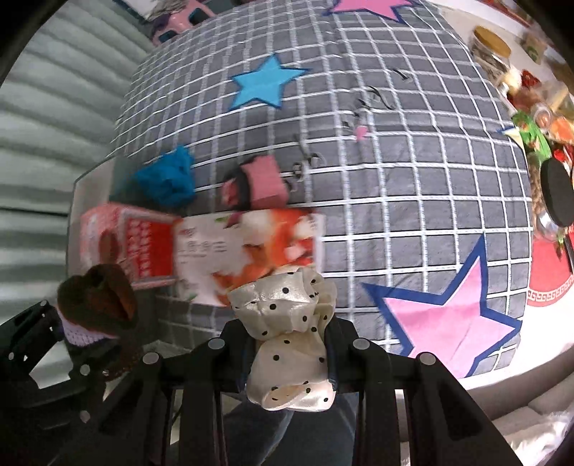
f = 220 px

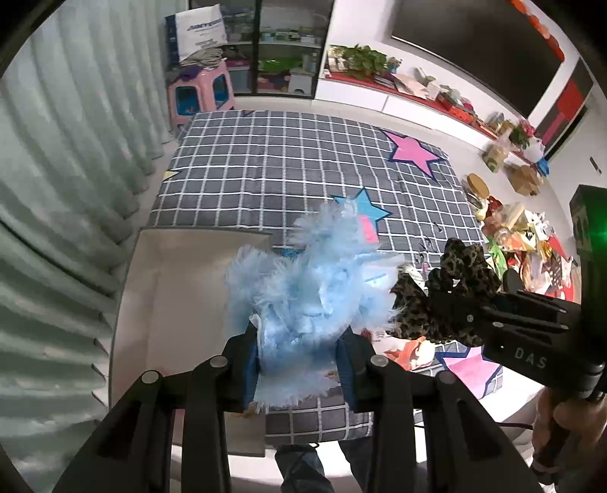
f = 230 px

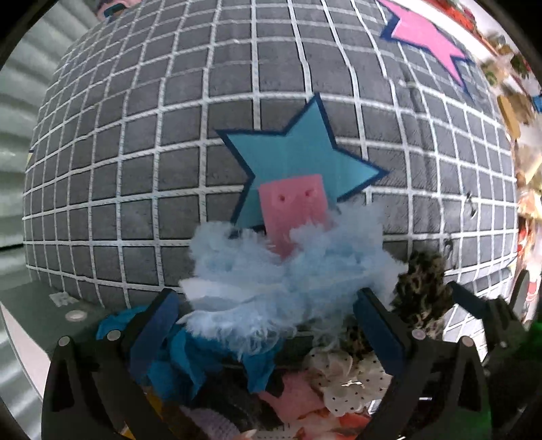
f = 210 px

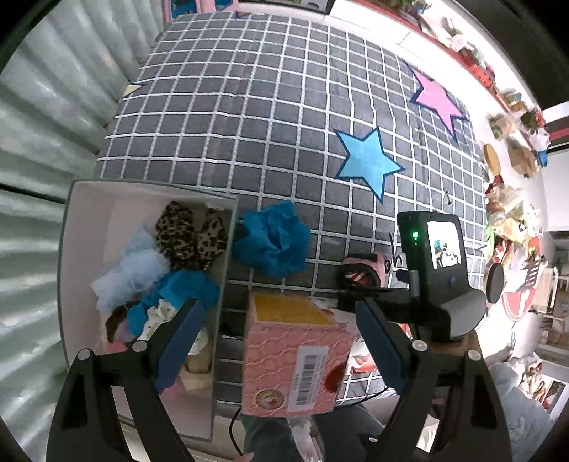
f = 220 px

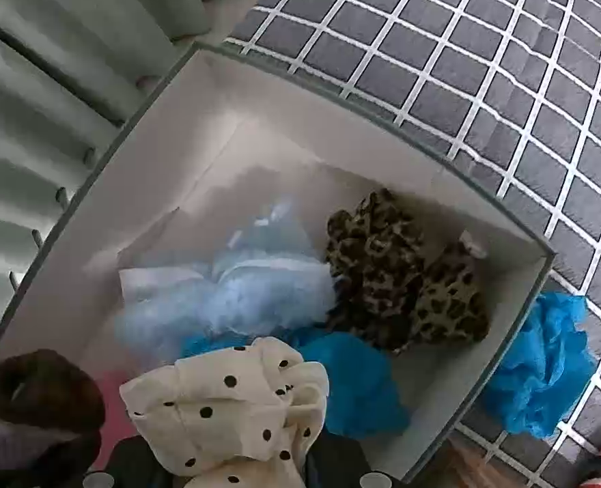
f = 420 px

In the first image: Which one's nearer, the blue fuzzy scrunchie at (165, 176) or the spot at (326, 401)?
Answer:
the spot at (326, 401)
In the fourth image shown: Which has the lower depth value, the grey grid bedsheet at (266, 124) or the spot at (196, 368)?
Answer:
the spot at (196, 368)
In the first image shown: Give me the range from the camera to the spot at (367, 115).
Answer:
approximately 8.9 inches
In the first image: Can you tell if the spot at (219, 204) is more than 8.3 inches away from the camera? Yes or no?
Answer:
yes
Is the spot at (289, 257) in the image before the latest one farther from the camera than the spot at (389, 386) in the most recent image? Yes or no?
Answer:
yes
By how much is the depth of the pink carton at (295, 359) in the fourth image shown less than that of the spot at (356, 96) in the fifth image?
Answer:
5.9 inches
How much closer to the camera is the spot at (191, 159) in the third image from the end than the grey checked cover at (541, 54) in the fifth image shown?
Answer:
5.4 inches
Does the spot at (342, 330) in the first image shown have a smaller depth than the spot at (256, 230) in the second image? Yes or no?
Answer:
yes
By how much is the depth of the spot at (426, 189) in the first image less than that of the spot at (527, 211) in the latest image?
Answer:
1.9 inches
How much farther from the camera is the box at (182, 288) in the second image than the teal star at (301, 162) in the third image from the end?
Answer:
8.3 inches
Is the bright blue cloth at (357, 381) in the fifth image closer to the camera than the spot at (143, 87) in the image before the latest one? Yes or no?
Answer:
yes
